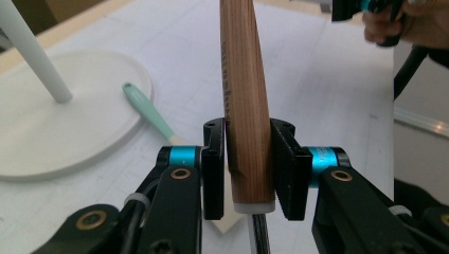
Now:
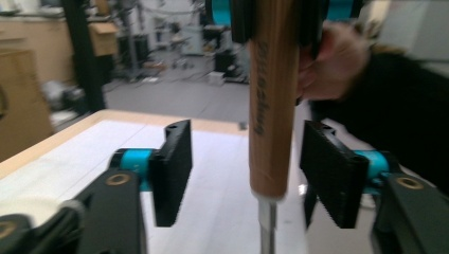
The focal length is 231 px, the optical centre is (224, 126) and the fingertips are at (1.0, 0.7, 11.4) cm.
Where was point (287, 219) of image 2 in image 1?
[373, 114]
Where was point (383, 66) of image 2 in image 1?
out of view
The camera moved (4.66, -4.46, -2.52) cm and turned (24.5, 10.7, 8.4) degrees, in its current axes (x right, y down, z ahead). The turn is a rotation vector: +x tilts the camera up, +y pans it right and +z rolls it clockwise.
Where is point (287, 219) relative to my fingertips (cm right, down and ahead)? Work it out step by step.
In image 1: (373, 114)
Lens distortion: small
With the camera's turn undone = (373, 114) rotated by (-24.5, -10.7, -8.4) degrees = (327, 195)
Disparity in x = 327 - 287 = 40 px
Pixels from centre = 327 - 224 = 103 px
Depth = (focal length * move right - pixels from centre * move ahead) / disparity = (231 * 4.66 - 103 * (-2.52)) / 40 = (1076.46 - (-259.56)) / 40 = 1336.02 / 40 = 33.4 cm
Right of the camera = (x - centre x) * depth / focal length = (287 - 224) * 33.4 / 231 = 9.1 cm
Down from the camera = (y - centre y) * depth / focal length = (219 - 126) * 33.4 / 231 = 13.4 cm
Offset = (right, down, depth) - fingertips = (9.1, 13.4, 33.4) - (1.0, 0.7, 11.4) = (8.1, 12.7, 22.0) cm
Between the fingers? no
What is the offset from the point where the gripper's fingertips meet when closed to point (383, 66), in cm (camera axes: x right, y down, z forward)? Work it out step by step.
In image 1: out of view, so can't triangulate
Depth ~ 23.0 cm
Right of the camera ~ 16.1 cm
Down from the camera ~ -6.1 cm
Offset = (right, down, depth) - fingertips = (16.1, -6.1, 23.0) - (1.0, 0.7, 11.4) = (15.1, -6.8, 11.6) cm
Between the fingers? no
